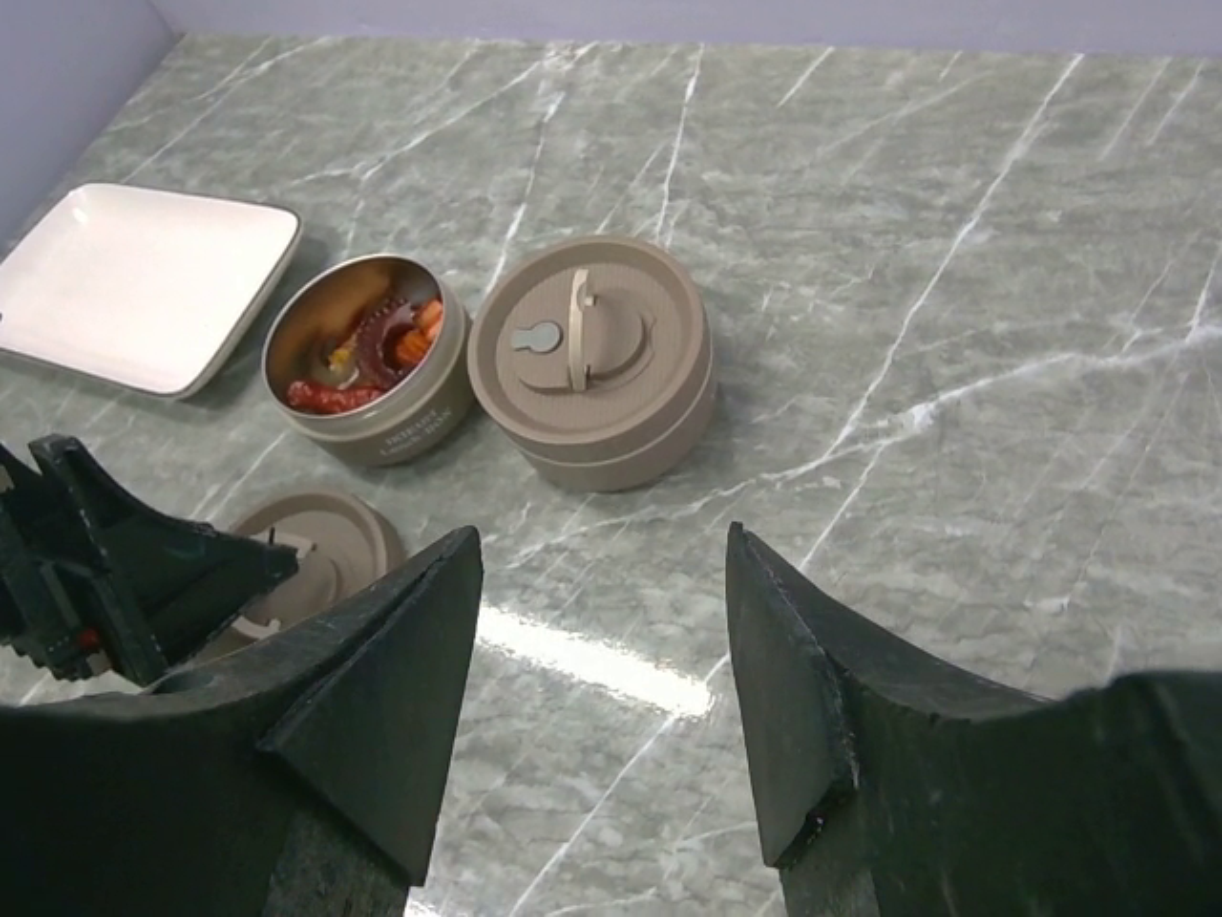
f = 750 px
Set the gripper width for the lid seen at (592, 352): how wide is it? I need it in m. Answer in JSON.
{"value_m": 0.112}
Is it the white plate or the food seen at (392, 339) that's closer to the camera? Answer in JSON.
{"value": "food"}
